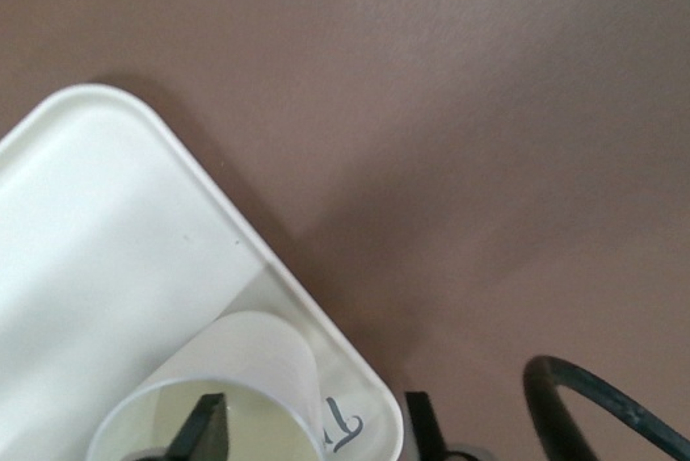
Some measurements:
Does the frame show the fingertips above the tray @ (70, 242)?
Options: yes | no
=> no
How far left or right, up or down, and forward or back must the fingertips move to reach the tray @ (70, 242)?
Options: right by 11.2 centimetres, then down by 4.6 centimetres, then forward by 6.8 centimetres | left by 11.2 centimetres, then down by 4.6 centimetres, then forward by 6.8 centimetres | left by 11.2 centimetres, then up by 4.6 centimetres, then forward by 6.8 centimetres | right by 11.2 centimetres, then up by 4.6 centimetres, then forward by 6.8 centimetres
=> left by 11.2 centimetres, then up by 4.6 centimetres, then forward by 6.8 centimetres
